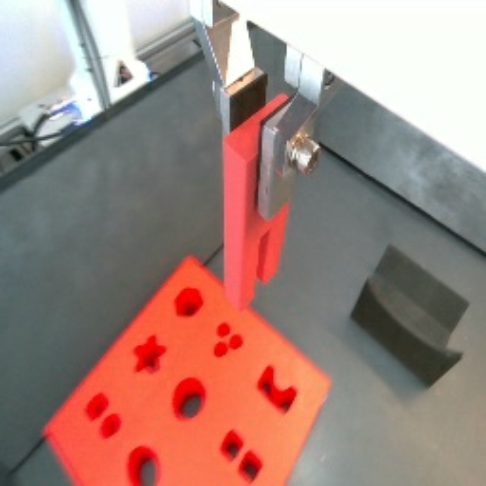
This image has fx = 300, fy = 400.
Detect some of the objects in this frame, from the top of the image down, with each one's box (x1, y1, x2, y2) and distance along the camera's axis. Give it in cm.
1. red board with holes: [224, 95, 290, 308]; 16.3 cm
2. black curved block: [351, 247, 469, 385]; 44.1 cm
3. red board with holes: [46, 258, 330, 486]; 36.1 cm

